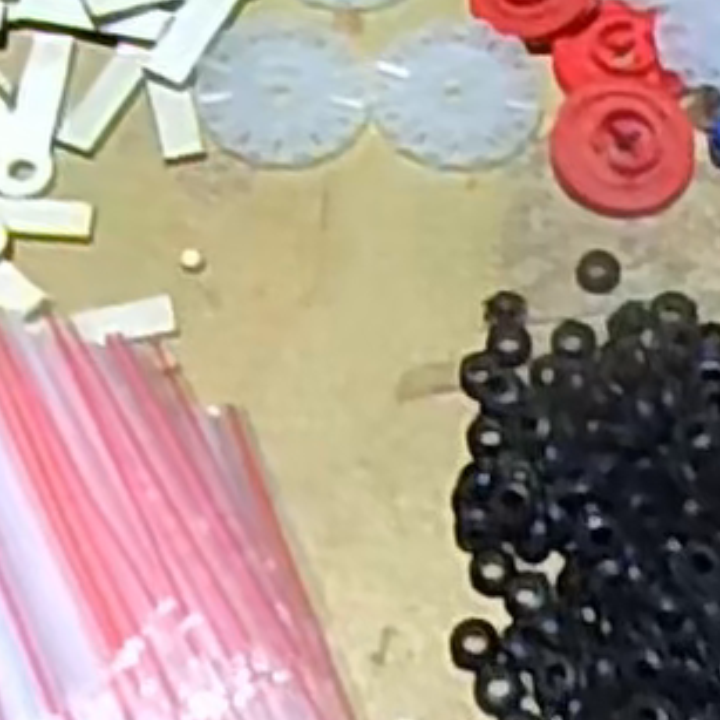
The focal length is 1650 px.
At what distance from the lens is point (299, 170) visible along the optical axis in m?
0.375

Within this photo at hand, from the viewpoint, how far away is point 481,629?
31.9 cm

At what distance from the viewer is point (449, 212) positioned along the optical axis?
1.213 ft

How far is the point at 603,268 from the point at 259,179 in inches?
3.16

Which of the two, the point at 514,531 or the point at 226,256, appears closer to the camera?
the point at 514,531

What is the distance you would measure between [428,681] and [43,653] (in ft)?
0.234

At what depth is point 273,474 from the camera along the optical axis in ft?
1.111

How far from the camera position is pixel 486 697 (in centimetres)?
31.2

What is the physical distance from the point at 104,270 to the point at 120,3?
0.234 feet

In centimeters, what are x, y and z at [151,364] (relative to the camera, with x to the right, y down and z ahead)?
(-4.3, 0.1, 34.6)

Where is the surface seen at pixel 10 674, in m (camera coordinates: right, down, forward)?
(-0.063, 0.057, 0.306)

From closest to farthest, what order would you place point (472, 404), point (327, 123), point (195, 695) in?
point (195, 695) < point (472, 404) < point (327, 123)

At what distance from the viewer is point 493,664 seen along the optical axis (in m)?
0.315

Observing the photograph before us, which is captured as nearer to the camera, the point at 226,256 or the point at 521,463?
the point at 521,463

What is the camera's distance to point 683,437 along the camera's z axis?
0.321 metres

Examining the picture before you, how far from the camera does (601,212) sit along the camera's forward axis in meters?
0.369

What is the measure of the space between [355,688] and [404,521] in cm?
3.6

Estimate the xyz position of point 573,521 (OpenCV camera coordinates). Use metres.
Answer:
(0.042, 0.032, 0.322)

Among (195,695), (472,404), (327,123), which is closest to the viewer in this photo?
(195,695)

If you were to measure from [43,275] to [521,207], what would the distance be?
0.346ft

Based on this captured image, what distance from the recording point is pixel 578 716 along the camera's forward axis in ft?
0.996

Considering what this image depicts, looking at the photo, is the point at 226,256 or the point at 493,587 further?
the point at 226,256

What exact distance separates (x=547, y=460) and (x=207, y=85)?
124 mm
